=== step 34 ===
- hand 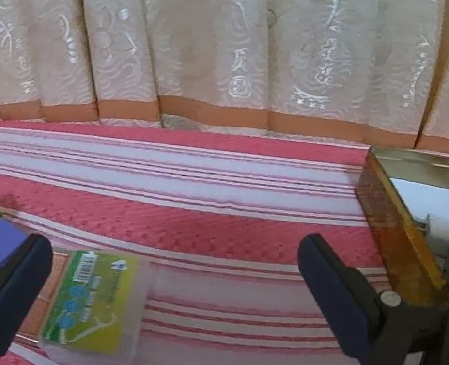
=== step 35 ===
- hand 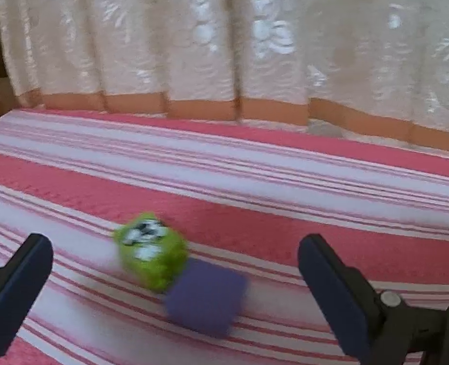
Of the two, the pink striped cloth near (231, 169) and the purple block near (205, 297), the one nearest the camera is the purple block.
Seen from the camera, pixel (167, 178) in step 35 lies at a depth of 29 centimeters.
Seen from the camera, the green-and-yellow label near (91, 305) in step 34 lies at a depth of 14 centimeters.
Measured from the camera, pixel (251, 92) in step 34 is 38 centimeters away.
